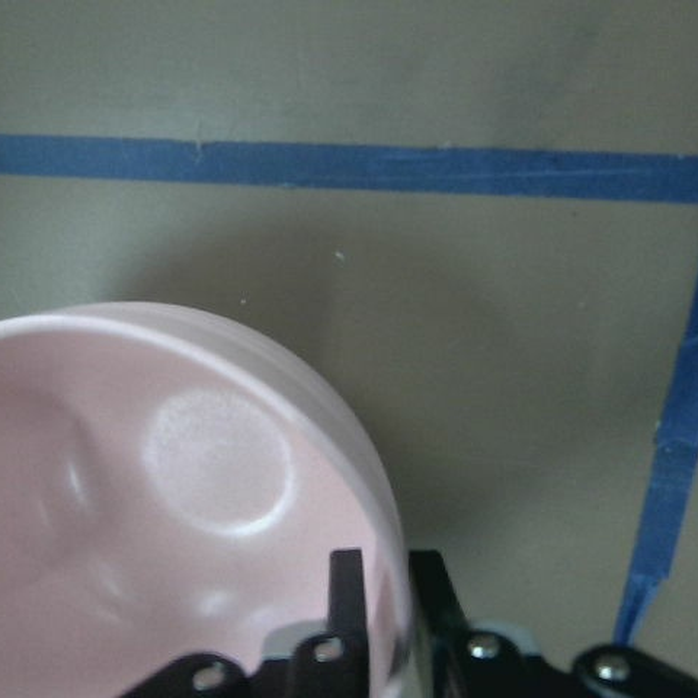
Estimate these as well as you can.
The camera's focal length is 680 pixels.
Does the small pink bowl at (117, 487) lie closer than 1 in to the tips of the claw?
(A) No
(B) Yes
(A) No

